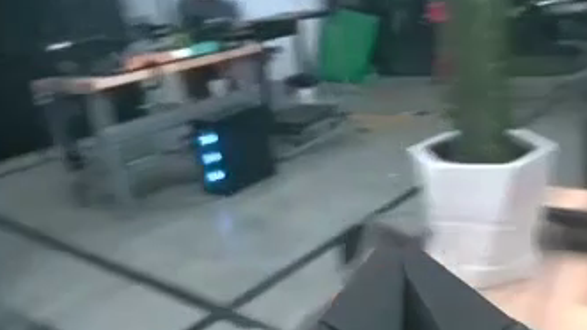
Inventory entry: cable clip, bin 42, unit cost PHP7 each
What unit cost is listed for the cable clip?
PHP7 each
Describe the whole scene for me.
This is a blurry view of an indoor workspace with a grey floor crossed by dark lines. A table with assorted items on it stands at the left near a dark box with lit strips, and a tall green plant in a pot is on the right. Something bright green stands in the background, and dark gripper parts show at the bottom edge.
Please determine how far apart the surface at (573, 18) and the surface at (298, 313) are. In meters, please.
3.36
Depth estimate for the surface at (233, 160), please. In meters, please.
3.63
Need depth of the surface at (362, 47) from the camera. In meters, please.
5.55
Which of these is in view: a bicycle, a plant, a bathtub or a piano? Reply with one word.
Plant
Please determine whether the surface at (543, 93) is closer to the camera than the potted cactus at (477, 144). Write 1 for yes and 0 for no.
0
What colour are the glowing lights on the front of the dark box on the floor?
Light blue
